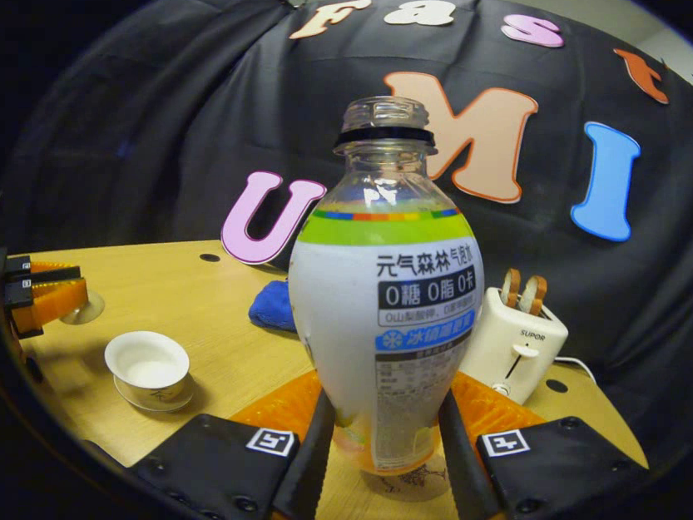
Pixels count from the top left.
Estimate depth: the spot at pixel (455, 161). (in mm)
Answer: Looks like 432 mm.
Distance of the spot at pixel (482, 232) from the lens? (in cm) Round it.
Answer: About 43 cm from the camera.
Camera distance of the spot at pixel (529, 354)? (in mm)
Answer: It's roughly 218 mm from the lens.
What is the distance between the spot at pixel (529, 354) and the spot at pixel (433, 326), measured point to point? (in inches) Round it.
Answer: I'd say 9 in.
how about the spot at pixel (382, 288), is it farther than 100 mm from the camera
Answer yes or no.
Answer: no
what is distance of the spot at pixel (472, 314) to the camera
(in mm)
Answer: Somewhere near 76 mm.
